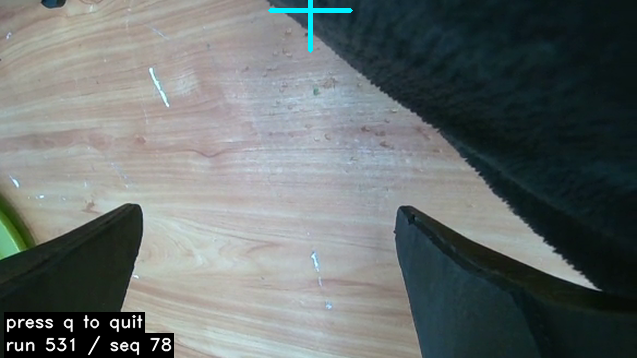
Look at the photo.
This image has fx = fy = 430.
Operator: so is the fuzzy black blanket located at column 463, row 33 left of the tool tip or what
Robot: no
